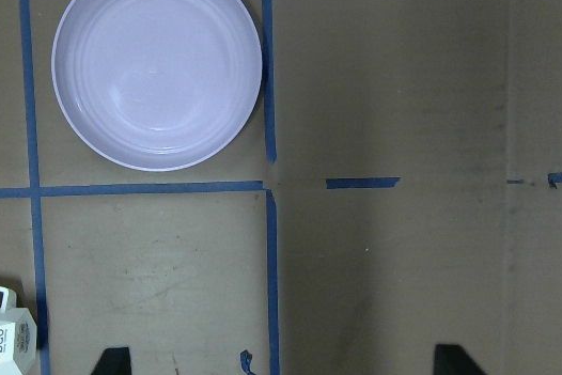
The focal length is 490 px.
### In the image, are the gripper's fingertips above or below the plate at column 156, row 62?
below

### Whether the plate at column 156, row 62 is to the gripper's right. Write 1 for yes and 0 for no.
0

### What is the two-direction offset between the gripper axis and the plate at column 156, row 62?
left by 10.2 centimetres; up by 13.2 centimetres

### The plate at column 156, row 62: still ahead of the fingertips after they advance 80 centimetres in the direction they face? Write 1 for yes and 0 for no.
0

